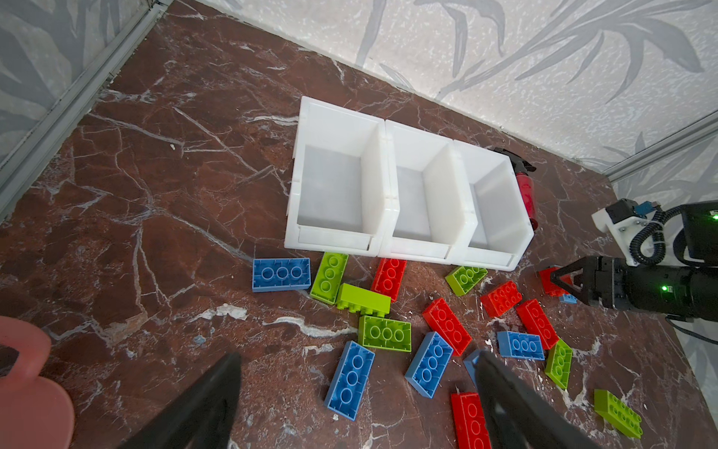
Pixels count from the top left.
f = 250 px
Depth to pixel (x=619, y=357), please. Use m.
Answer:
0.458 meters
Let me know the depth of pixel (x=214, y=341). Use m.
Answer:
0.263 meters
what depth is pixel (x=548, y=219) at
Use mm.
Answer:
546 millimeters
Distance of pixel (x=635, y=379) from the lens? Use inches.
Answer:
17.7 inches
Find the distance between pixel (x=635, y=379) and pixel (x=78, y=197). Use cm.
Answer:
87.0 centimeters
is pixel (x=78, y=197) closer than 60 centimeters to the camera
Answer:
Yes
